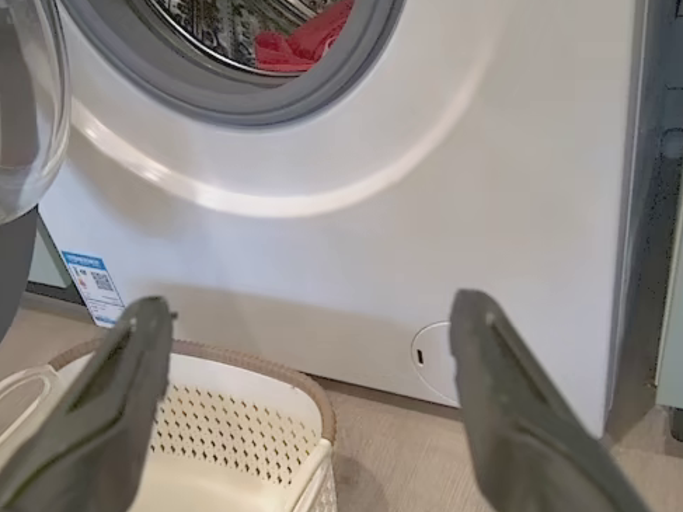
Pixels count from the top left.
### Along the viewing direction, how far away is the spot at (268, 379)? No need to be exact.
57 cm

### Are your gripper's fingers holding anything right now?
No, they're open and empty.

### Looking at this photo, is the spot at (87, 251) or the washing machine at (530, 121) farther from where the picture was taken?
the spot at (87, 251)

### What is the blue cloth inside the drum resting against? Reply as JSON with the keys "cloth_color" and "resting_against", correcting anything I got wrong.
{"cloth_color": "red or pinkish red, not blue", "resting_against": "the metal drum"}

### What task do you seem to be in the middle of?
I seem to be moving laundry between a washing machine and a basket.

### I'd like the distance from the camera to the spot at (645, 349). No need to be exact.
62 cm

